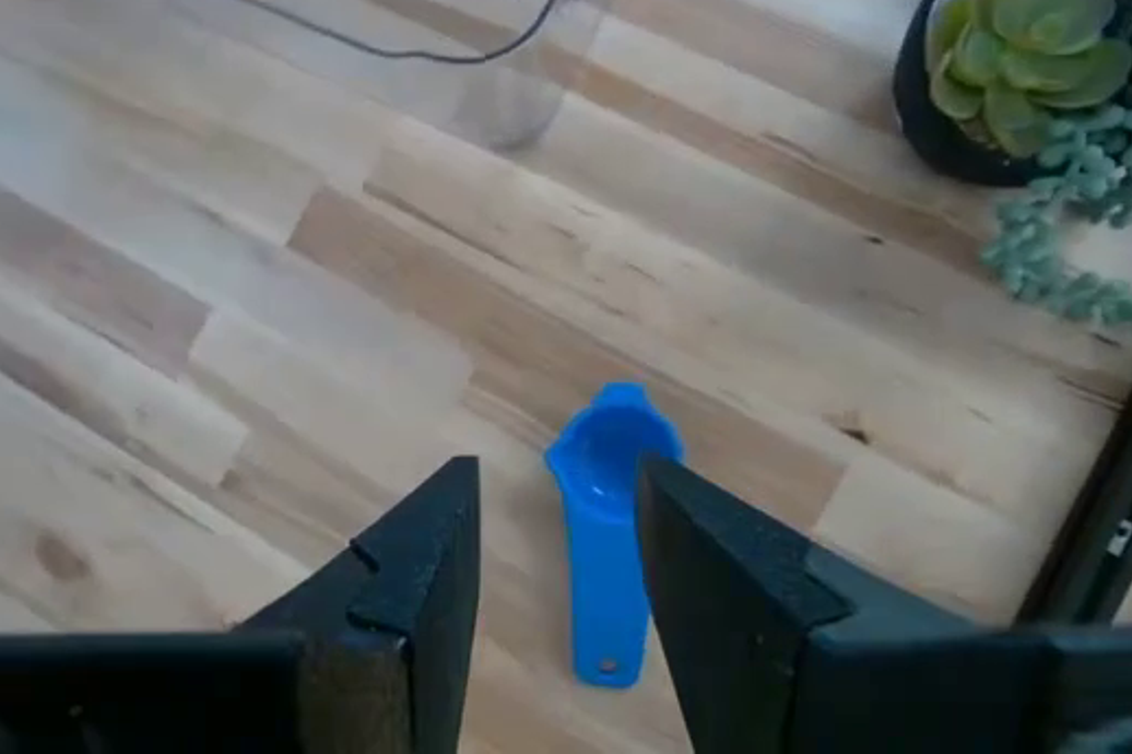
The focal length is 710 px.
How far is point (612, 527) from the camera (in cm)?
31.0
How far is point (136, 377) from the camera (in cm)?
37.0
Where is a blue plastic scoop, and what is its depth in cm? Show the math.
Position in the image: (619, 433)
Endpoints: (574, 663), (627, 383)
Apparent span = sqrt((627 - 574)^2 + (663 - 383)^2) = 285 px
True span: about 12.7 cm
Distance = focal length * true span / apparent span = 710 * 12.7 / 285 = 31.6 cm
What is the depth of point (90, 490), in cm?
36.7
